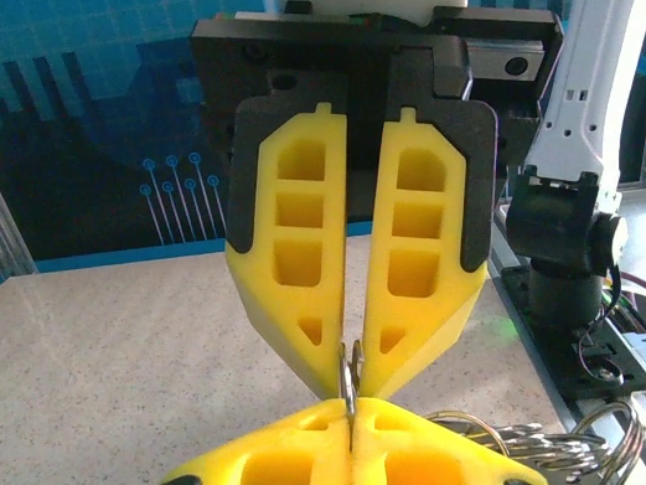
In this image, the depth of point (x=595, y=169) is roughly 357mm.
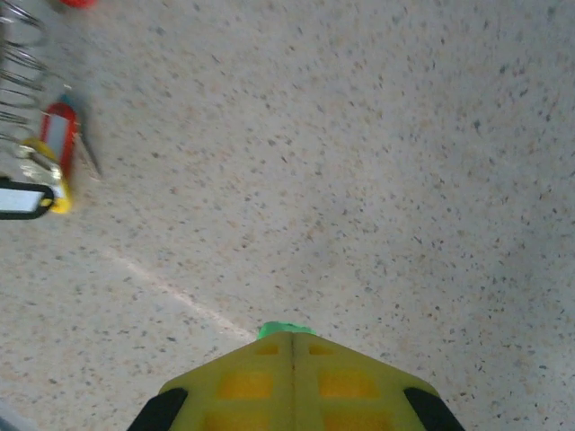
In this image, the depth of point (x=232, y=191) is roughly 204mm.
